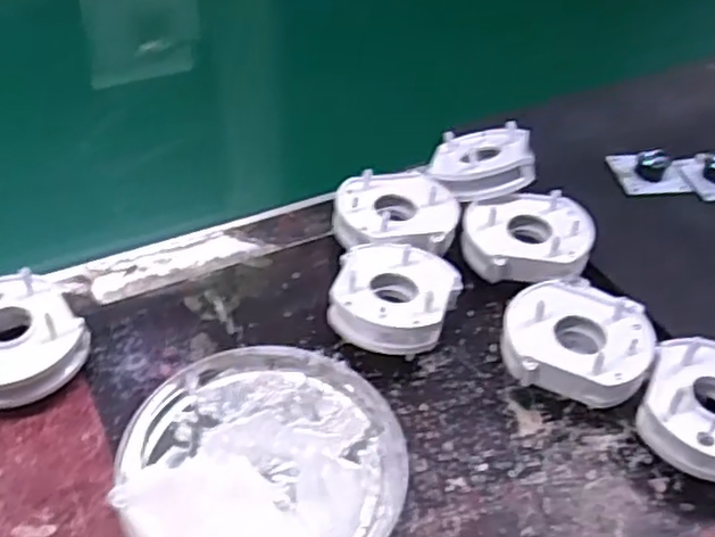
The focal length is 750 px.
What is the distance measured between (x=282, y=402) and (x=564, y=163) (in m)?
0.279

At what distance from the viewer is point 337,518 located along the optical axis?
1.100 ft

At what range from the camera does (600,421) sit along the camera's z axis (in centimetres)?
38.6

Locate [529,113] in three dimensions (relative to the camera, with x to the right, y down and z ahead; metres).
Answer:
(0.129, -0.117, 0.574)

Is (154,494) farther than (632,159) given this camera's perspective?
No

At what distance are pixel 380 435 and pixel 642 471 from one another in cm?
12.6

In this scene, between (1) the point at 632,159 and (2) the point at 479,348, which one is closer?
(2) the point at 479,348

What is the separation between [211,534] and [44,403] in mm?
121

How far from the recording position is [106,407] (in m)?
0.373

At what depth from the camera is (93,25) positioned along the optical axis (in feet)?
2.532

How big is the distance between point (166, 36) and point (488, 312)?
554mm

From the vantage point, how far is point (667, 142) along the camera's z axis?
0.545 metres

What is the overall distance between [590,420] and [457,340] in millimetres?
80

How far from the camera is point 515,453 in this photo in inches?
14.54

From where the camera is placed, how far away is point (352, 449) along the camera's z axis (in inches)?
14.33

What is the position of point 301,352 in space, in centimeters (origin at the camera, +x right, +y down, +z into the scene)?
(-2.9, 4.3, 38.8)

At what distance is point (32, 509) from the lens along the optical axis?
332 mm

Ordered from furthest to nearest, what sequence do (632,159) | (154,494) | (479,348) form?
(632,159)
(479,348)
(154,494)

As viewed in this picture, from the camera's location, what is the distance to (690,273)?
0.471m

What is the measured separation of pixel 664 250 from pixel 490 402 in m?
0.177

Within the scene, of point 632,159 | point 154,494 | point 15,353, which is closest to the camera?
point 154,494

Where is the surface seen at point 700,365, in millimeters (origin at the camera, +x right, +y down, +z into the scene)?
(171, 49, 383)

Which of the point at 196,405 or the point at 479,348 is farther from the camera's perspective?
the point at 479,348
